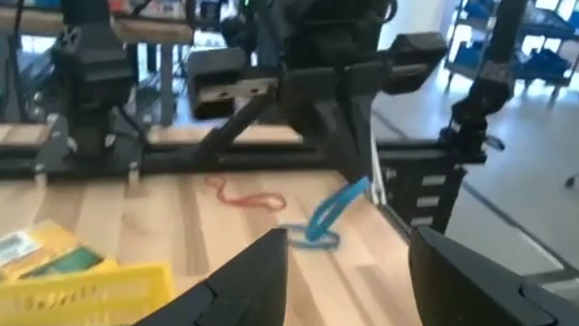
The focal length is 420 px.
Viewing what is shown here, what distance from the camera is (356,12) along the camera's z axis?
264 mm

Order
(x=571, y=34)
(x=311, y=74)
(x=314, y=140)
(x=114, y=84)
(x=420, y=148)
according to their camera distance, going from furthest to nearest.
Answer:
(x=571, y=34) > (x=420, y=148) > (x=114, y=84) > (x=314, y=140) > (x=311, y=74)

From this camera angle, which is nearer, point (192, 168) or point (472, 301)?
point (472, 301)

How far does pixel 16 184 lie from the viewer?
53.7 centimetres

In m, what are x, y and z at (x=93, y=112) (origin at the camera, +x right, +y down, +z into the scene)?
(-0.242, -0.062, 0.538)

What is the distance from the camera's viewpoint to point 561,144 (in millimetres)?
3586

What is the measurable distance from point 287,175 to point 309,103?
1.215 ft

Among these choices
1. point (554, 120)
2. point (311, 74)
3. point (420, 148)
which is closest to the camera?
point (311, 74)

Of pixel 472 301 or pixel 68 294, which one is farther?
pixel 68 294

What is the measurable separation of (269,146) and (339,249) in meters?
0.252

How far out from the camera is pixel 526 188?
270.1 cm

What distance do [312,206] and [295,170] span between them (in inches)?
4.22

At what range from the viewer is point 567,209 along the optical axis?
2485 millimetres

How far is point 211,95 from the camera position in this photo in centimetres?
26.8

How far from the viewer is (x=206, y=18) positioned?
7.284 ft

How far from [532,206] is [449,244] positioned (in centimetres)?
280.2

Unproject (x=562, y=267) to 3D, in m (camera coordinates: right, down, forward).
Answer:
(1.318, 0.506, 1.933)

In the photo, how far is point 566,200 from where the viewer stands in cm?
259.5

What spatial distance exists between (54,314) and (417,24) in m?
4.162

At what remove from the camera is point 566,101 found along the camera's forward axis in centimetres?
505.2

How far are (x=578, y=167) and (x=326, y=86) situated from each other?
363.6 cm

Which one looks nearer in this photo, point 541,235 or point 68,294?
point 68,294

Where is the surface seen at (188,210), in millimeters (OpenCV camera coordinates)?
(-122, 58, 520)
